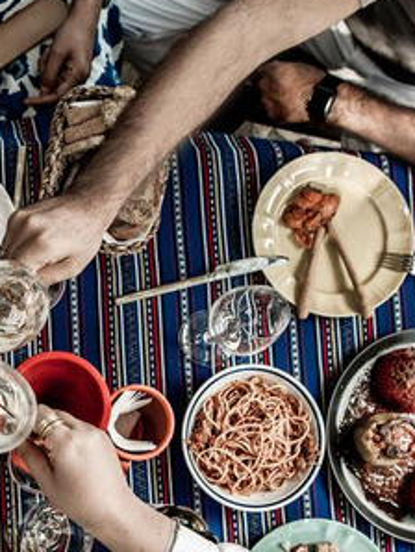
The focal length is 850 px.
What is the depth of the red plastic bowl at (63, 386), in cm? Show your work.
Edges: (16, 367), (110, 406)
Real size across the line of sight ≈ 19.3 cm
Apparent size = √((110 − 16)² + (406 − 367)²) = 102 px
Distance from the camera = focal length × real size / apparent size = 850 × 19.3 / 102 = 160.8 cm
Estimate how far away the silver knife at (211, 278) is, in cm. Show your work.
Edges: (115, 298), (286, 256)
Real size across the line of sight ≈ 37.4 cm
Apparent size = √((286 − 115)² + (298 − 256)²) = 176 px
Distance from the camera = focal length × real size / apparent size = 850 × 37.4 / 176 = 180.6 cm
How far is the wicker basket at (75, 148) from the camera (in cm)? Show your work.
Edges: (104, 85), (104, 253)
Real size across the line of sight ≈ 33.2 cm
Apparent size = 253 − 85 = 168 px
Distance from the camera = focal length × real size / apparent size = 850 × 33.2 / 168 = 168.0 cm
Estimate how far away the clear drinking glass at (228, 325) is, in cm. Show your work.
Edges: (186, 358), (282, 296)
Real size across the line of sight ≈ 24.1 cm
Apparent size = √((282 − 186)² + (358 − 296)²) = 114 px
Distance from the camera = focal length × real size / apparent size = 850 × 24.1 / 114 = 179.7 cm
